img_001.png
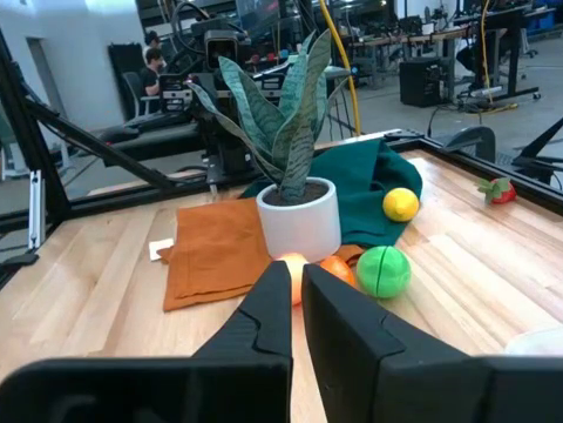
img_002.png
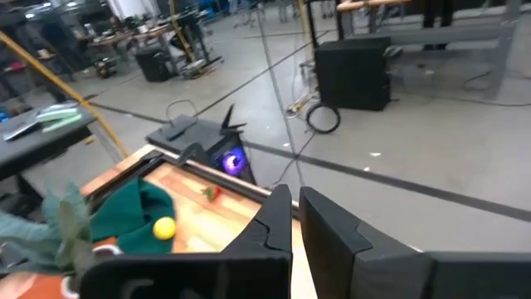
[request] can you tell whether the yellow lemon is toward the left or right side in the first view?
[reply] Right
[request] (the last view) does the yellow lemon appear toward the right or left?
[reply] Left
